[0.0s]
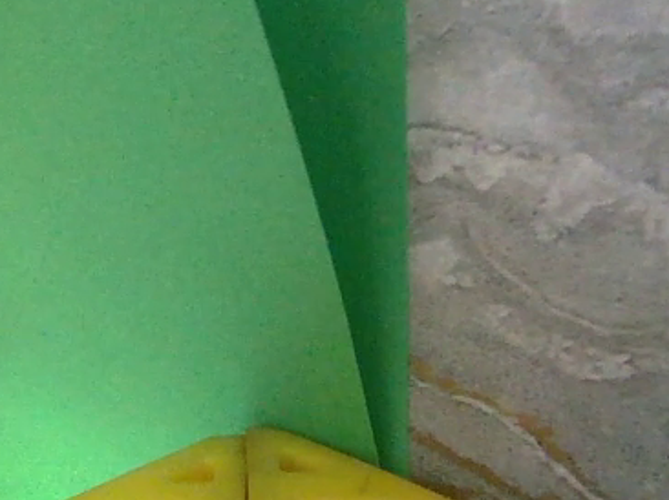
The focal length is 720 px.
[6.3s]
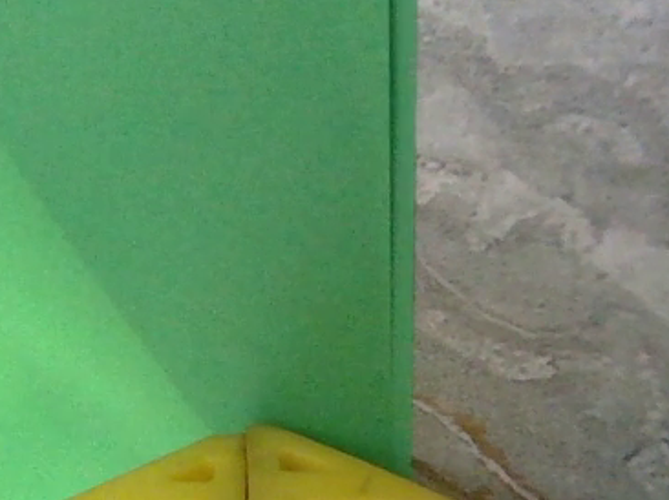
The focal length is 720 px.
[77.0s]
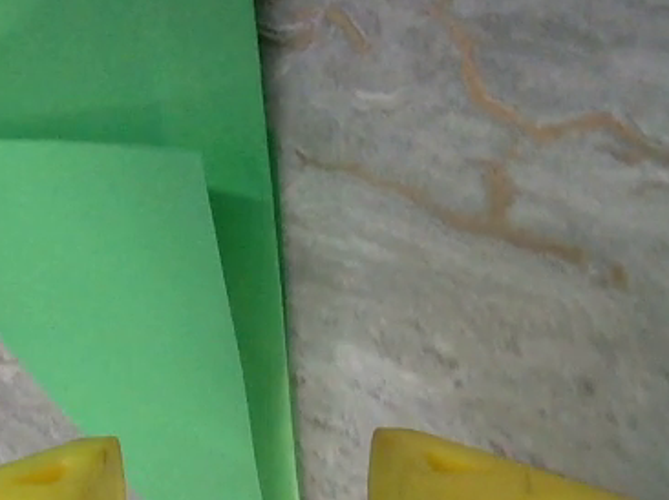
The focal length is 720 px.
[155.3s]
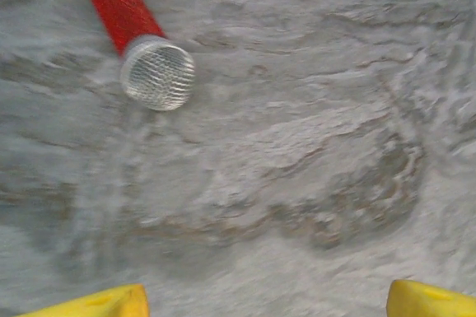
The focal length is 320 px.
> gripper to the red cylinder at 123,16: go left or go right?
left
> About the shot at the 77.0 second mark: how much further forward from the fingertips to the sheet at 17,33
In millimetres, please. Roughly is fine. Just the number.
65
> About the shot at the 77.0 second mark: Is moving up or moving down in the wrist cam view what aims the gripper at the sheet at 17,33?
up
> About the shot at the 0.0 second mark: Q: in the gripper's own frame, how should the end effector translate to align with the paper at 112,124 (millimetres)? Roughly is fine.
17 left, 42 up
